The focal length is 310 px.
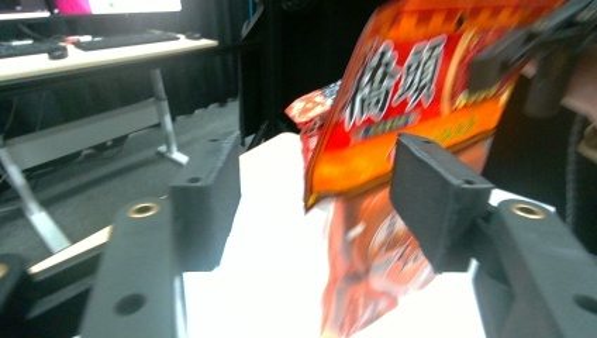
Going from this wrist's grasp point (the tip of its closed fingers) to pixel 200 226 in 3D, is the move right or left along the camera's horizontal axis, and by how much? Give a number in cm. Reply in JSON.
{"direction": "left", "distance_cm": 3.0}

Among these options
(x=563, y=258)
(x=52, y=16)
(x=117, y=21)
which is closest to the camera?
(x=563, y=258)

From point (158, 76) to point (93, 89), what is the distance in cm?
51.6

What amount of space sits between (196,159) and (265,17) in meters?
1.533

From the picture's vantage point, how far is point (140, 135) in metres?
2.247

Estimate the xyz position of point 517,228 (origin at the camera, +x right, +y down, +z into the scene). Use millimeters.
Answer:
(46, 12, 64)

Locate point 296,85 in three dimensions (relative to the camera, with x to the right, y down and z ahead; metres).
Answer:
(-0.011, -0.433, 1.573)

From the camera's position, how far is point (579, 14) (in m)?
0.173

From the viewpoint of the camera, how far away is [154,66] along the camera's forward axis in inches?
46.46

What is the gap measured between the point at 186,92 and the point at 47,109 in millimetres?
933

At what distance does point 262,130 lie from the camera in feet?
5.617

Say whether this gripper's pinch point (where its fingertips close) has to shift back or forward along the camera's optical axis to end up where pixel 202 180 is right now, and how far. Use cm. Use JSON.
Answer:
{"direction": "back", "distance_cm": 2.9}

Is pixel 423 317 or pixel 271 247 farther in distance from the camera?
pixel 271 247

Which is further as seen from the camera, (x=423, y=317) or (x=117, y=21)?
(x=117, y=21)

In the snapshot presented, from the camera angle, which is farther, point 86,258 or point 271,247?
point 271,247

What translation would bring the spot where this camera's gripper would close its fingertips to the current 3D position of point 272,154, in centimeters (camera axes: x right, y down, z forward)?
(-6.2, -2.9, 56.8)

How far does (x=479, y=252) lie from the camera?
74 mm

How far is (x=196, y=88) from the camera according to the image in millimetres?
2478

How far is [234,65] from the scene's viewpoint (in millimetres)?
2688

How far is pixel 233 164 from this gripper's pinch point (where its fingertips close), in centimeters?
2.7

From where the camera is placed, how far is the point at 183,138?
2160 millimetres

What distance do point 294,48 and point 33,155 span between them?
52.00 inches

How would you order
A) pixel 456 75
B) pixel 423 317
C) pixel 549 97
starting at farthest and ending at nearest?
1. pixel 423 317
2. pixel 549 97
3. pixel 456 75

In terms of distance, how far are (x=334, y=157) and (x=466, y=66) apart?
9.4cm

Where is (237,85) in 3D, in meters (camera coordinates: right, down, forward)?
(-0.557, -0.767, 2.783)

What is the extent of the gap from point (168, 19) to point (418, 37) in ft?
7.785

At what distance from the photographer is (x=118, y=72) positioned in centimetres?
109.5
